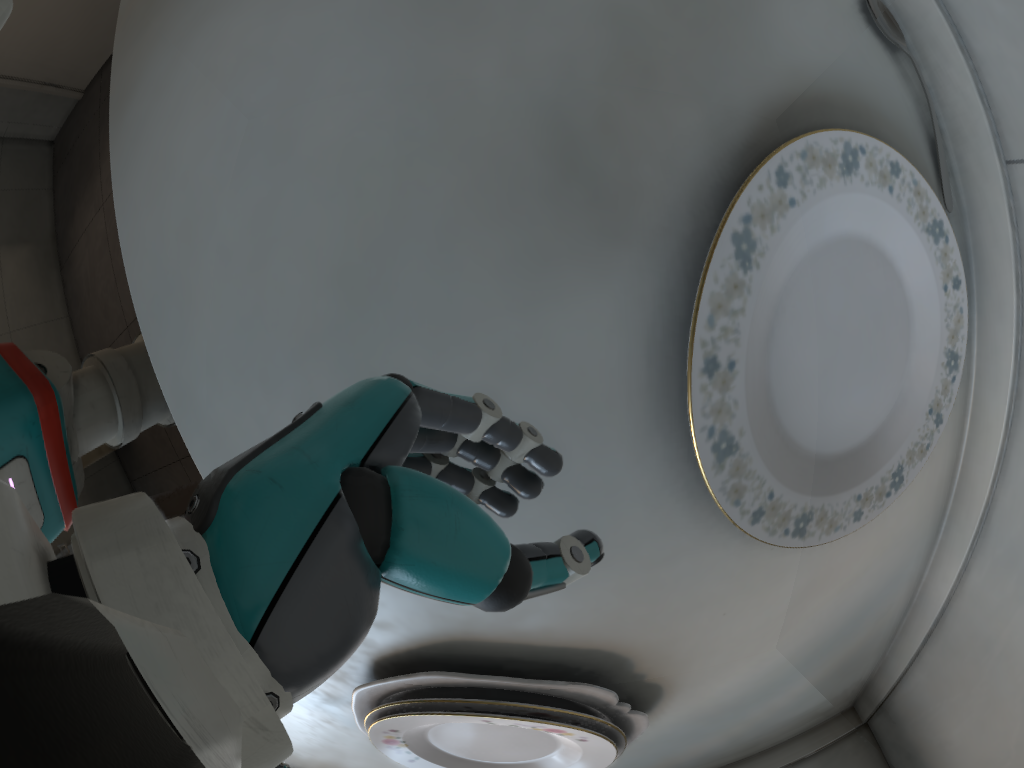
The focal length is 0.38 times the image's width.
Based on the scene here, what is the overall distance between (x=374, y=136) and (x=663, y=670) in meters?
0.40

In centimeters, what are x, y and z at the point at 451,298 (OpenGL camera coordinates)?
(-2.7, 3.8, -16.8)

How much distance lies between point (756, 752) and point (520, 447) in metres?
0.72

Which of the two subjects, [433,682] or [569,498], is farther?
[433,682]

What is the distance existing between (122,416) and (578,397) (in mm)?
472

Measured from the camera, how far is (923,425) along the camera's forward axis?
14.9 cm

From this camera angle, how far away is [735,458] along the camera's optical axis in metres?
0.16

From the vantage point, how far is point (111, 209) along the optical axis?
88.5cm

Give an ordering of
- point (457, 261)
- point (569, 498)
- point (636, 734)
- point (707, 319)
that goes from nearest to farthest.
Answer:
point (707, 319) < point (457, 261) < point (569, 498) < point (636, 734)

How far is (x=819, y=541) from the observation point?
168mm

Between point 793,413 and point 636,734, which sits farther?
point 636,734

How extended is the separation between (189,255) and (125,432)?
0.988 feet

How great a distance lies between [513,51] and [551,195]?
0.08 m

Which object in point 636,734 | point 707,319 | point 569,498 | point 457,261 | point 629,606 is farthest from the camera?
point 636,734

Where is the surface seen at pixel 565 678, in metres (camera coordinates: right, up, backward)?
(0.042, -0.231, -0.244)

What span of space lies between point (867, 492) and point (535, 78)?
29.3 centimetres

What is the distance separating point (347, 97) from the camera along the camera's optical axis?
0.14m

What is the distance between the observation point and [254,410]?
19.0 centimetres

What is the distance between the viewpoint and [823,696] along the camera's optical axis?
0.28 metres

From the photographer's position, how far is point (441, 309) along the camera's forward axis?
17.0cm

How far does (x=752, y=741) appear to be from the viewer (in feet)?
1.02

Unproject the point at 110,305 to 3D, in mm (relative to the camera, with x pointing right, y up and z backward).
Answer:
(-1712, 335, -1004)
